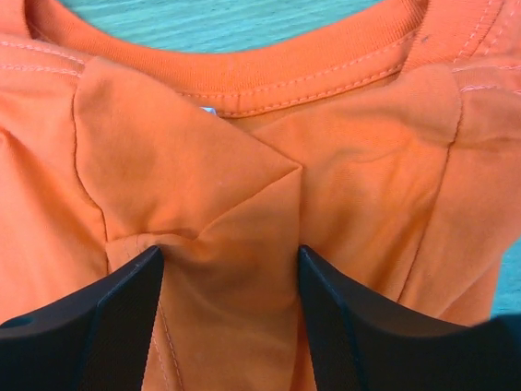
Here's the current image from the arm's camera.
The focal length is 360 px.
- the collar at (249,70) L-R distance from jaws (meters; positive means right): 0.009
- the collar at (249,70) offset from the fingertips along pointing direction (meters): 0.057
